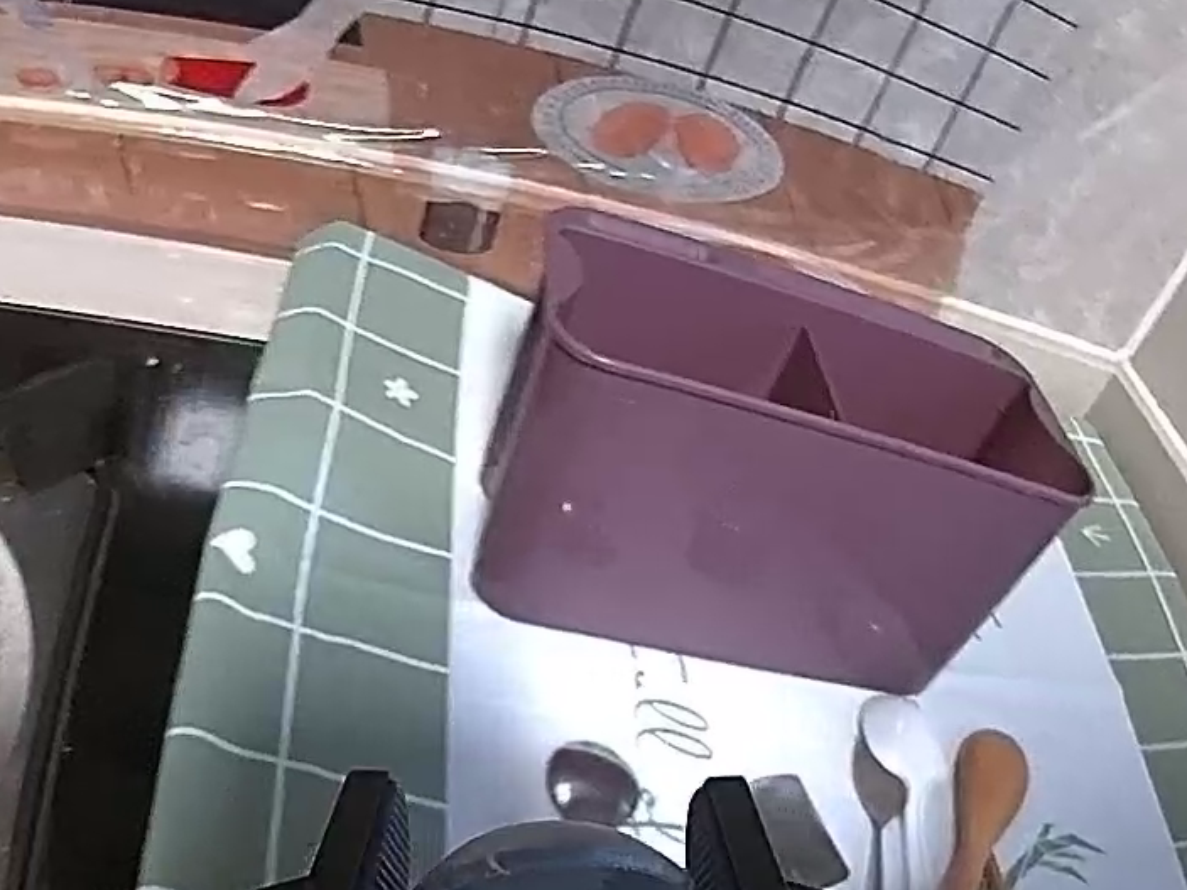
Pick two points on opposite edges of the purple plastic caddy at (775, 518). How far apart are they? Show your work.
True size ≈ 13.5 cm
Opposite edges: (737, 662), (838, 287)
Apparent size = sqrt((838 - 737)^2 + (662 - 287)^2) = 388 px
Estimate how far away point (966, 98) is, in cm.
42.8
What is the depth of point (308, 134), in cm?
42.2
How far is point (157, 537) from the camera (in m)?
0.31
